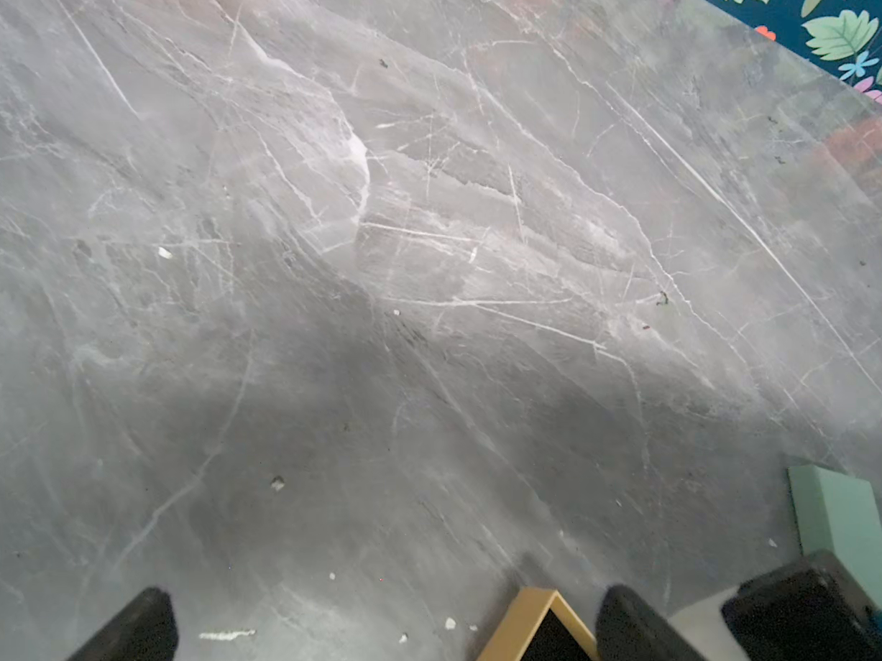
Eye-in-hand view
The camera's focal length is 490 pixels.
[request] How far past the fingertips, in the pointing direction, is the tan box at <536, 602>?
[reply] 7.2 centimetres
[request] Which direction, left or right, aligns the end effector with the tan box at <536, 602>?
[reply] right
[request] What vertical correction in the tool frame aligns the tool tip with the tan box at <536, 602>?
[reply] 9.8 centimetres down
